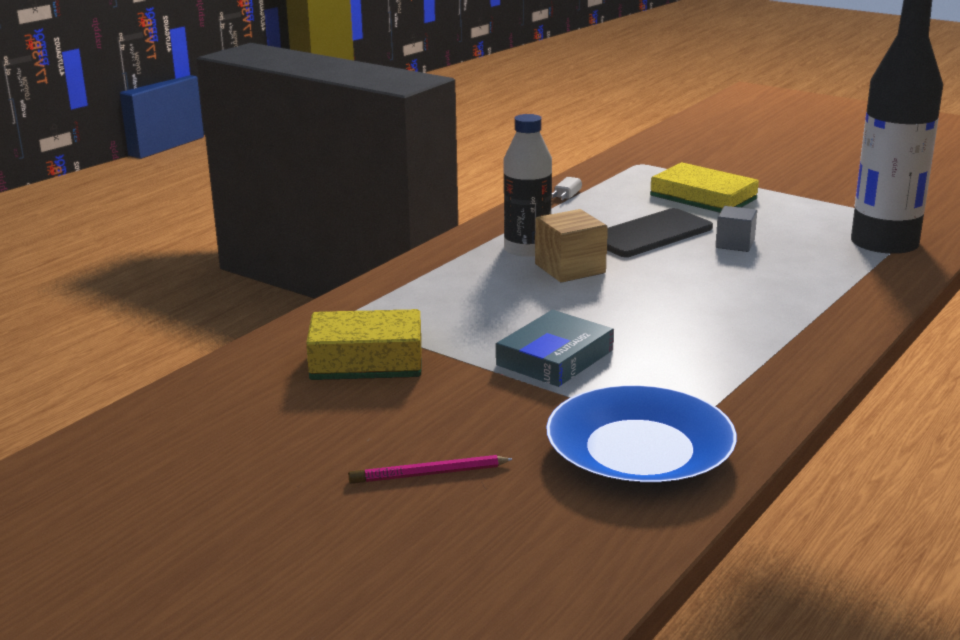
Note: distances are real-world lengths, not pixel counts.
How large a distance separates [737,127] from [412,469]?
1.035 metres

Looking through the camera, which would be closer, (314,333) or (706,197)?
(314,333)

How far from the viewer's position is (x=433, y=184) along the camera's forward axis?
2641 millimetres

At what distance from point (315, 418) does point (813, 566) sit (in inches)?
44.04

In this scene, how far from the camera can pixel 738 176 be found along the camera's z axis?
1573mm

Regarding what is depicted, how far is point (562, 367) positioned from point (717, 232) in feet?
1.233

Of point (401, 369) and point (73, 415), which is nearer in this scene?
point (401, 369)

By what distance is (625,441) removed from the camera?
3.418 ft

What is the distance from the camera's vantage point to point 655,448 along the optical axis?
1031 mm

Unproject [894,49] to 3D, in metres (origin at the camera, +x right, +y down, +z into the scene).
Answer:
(0.443, -0.289, 1.338)

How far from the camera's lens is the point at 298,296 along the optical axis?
2882mm

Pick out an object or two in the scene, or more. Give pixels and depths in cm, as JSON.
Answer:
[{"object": "pencil", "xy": [426, 468], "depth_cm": 100.2}]

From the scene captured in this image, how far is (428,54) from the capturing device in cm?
468.3

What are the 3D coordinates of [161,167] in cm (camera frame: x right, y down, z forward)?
(-95.0, -45.5, 373.2)

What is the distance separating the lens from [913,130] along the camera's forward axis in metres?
1.345

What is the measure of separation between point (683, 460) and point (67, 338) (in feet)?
6.527

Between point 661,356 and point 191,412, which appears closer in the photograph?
point 191,412

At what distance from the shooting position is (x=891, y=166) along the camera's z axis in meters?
1.366
